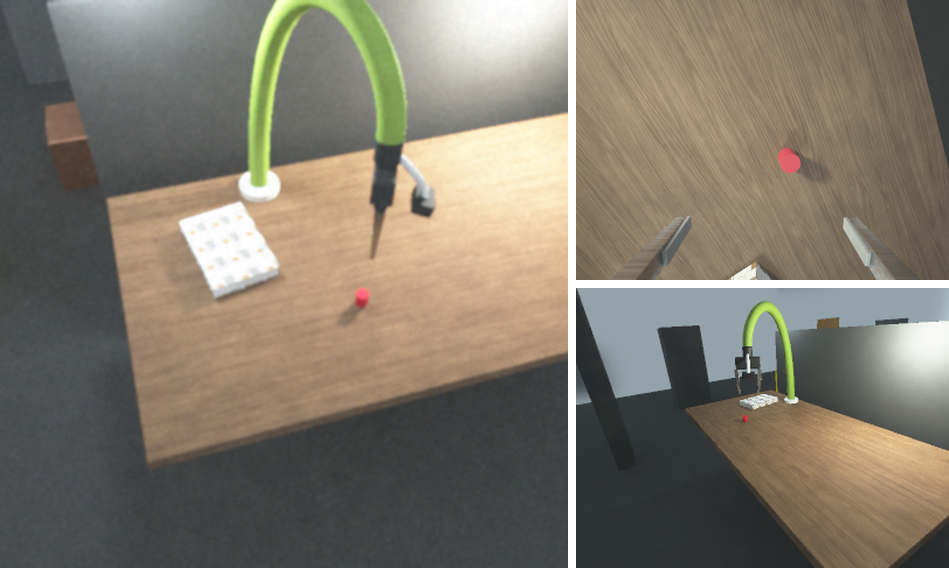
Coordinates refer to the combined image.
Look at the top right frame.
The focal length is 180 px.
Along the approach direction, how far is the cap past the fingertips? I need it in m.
0.118 m or so.
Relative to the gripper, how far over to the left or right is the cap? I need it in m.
Approximately 0.025 m to the right.
